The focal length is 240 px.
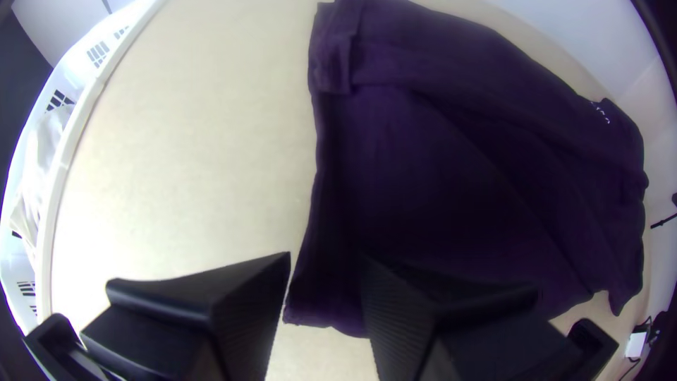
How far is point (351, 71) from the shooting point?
0.448 ft

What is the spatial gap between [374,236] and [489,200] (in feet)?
0.261

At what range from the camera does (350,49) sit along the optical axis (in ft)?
0.440

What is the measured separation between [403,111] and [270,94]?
0.299 ft

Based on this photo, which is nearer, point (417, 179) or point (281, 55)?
point (417, 179)

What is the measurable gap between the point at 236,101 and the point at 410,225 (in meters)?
0.142

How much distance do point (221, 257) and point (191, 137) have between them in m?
0.085

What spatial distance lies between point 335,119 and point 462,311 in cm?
12.6

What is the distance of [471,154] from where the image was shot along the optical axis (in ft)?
0.427

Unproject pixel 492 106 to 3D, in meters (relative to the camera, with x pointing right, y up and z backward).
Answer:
(0.122, 0.063, -0.134)

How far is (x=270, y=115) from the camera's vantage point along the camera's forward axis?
15.4cm

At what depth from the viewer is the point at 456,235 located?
0.125 m

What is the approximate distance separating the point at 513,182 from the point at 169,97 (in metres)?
0.268

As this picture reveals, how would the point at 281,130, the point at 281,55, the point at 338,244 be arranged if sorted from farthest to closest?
the point at 281,55
the point at 281,130
the point at 338,244

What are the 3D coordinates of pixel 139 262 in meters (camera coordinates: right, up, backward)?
(-0.120, -0.044, -0.122)

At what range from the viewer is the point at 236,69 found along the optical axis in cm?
16.7

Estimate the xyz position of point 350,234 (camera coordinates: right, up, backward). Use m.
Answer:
(0.016, -0.021, -0.127)

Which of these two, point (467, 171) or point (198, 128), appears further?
point (198, 128)

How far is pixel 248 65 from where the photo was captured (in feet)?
0.552

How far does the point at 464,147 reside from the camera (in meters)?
0.130

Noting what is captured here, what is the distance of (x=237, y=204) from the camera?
13.6 cm

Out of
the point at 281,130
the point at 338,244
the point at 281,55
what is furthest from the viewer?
the point at 281,55

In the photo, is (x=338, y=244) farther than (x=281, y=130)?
No
